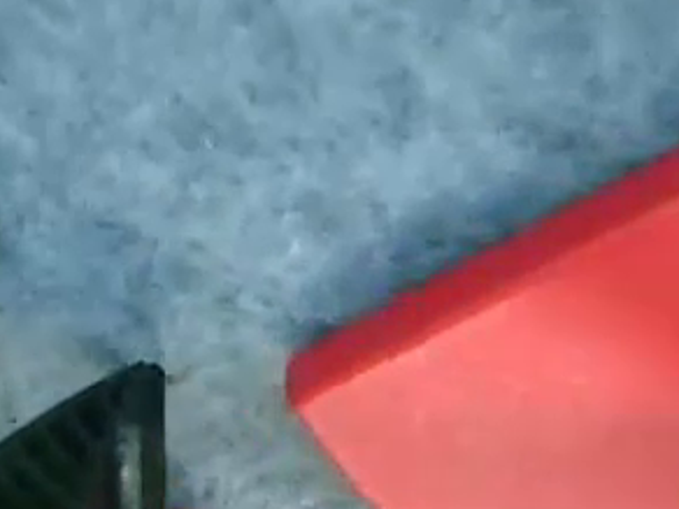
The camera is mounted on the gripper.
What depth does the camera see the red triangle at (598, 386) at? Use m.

The camera is 0.110 meters from the red triangle at (598, 386).

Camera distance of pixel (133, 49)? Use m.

That's 0.103 meters.

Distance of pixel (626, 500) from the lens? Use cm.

Maybe 11.7 centimeters.

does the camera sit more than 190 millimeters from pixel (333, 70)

No.

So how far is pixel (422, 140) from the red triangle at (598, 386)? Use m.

0.031 meters or so.

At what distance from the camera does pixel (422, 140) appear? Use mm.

110 millimeters from the camera.

